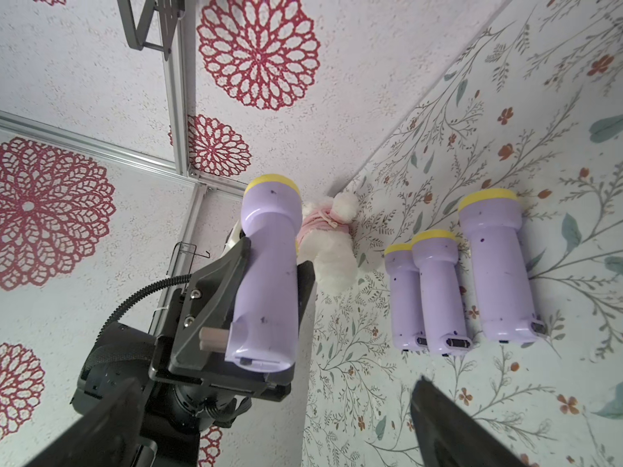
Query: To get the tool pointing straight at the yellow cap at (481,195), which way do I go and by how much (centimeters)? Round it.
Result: right: 19 / up: 1
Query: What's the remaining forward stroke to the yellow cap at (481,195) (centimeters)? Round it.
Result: 18
